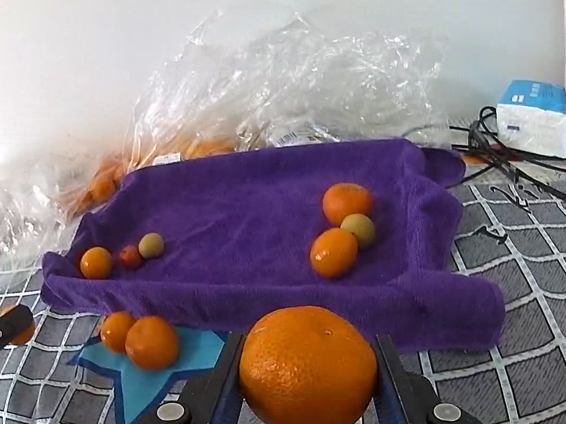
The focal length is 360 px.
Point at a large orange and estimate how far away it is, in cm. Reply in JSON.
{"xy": [306, 364], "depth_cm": 9.0}
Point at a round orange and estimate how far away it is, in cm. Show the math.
Pixel: (332, 253)
Edge pixels: (311, 245), (355, 260)
Apparent size = √((355 − 311)² + (260 − 245)²) = 46 px
Real size ≈ 3.2 cm
Depth = focal length × real size ÷ apparent size = 360 × 3.2 ÷ 46 = 25.0 cm
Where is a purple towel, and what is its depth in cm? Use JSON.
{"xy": [238, 220], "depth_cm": 34.0}
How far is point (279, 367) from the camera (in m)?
0.090
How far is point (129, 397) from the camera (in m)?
0.212
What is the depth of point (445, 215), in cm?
25.0
